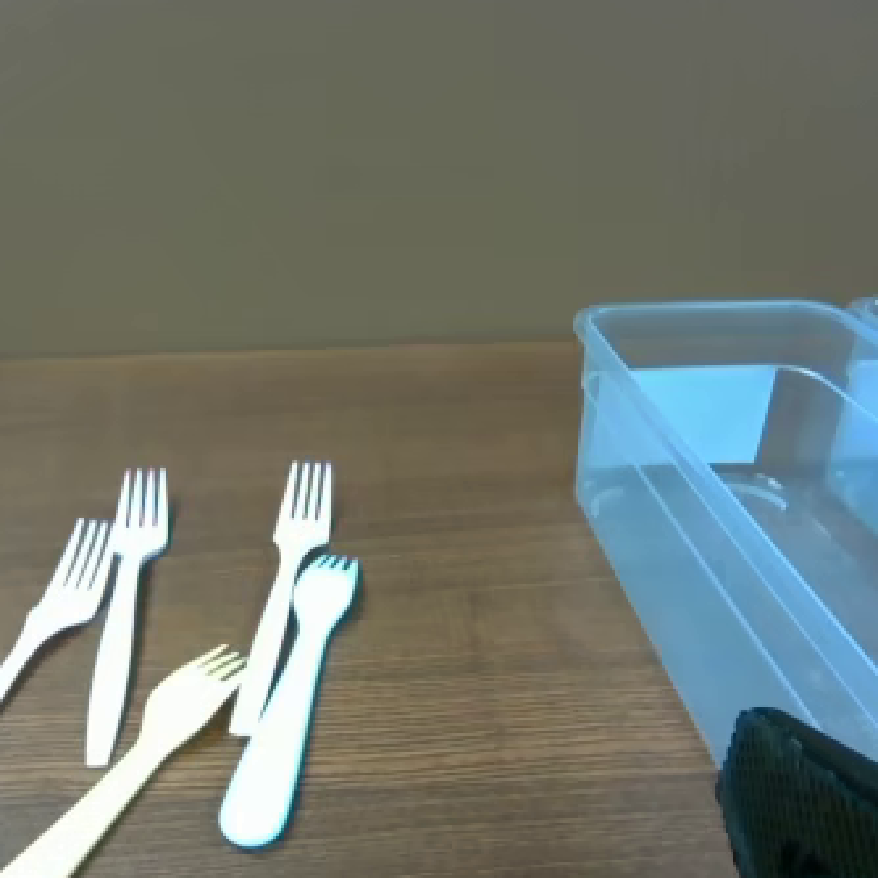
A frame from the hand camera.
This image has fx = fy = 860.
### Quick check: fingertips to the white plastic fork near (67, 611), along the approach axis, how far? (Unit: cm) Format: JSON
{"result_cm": 23.5}

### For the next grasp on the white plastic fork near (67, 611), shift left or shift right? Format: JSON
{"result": "left"}

